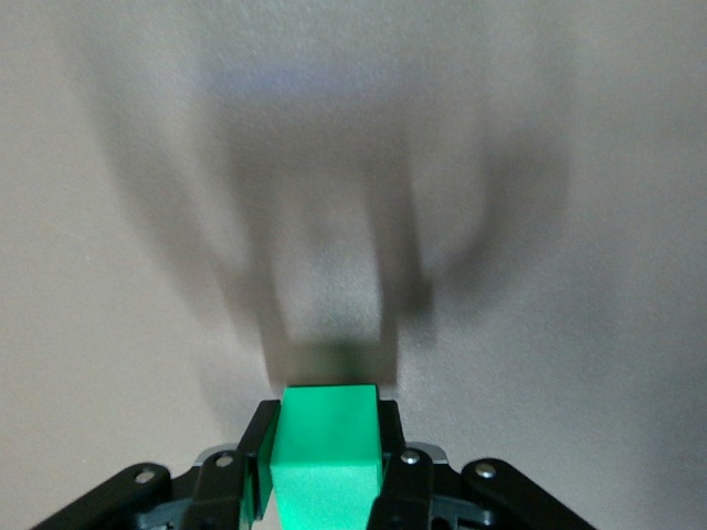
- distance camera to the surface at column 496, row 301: 151 millimeters
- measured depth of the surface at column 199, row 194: 138 millimeters
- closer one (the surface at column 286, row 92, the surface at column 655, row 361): the surface at column 286, row 92
